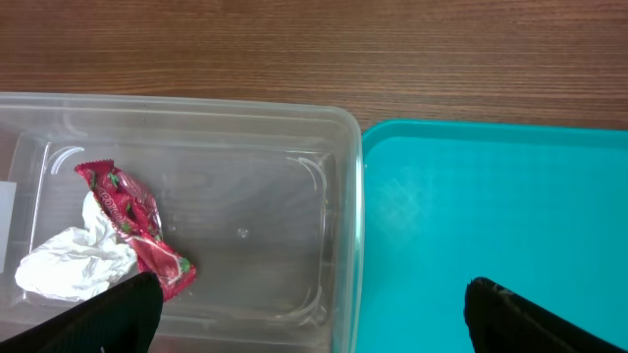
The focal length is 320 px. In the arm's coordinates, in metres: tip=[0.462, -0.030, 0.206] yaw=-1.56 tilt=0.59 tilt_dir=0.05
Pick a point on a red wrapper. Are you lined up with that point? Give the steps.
Red wrapper: pixel (125, 197)
Spot straight below the gripper: (319, 243)
Gap right in the image ≈ -0.166 m
Gap up in the image ≈ 0.039 m
Image right, in the arm's axes = (cos(yaw), sin(yaw)) = (cos(-1.56), sin(-1.56)) = (0.011, -1.000)
Image up, in the arm's axes = (-sin(yaw), cos(yaw)) = (1.000, 0.011)
Move = gap right · image right + gap up · image up = -0.166 · (0.011, -1.000) + 0.039 · (1.000, 0.011) = (0.037, 0.166) m
New position = tip + move = (0.462, -0.030) + (0.037, 0.166) = (0.499, 0.136) m
Distance to move = √(0.037² + 0.166²) = 0.170 m
Lined up (within 0.02 m)? 0.170 ≥ 0.02, so no
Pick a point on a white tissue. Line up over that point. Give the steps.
White tissue: pixel (71, 269)
Spot straight below the gripper: (319, 243)
Gap right in the image ≈ -0.196 m
Gap up in the image ≈ -0.019 m
Image right, in the arm's axes = (cos(yaw), sin(yaw)) = (cos(-1.56), sin(-1.56)) = (0.011, -1.000)
Image up, in the arm's axes = (-sin(yaw), cos(yaw)) = (1.000, 0.011)
Move = gap right · image right + gap up · image up = -0.196 · (0.011, -1.000) + (-0.019) · (1.000, 0.011) = (-0.021, 0.196) m
New position = tip + move = (0.462, -0.030) + (-0.021, 0.196) = (0.441, 0.166) m
Distance to move = √((-0.021)² + 0.196²) = 0.197 m
Already lined up (within 0.02 m)? 0.197 ≥ 0.02, so no
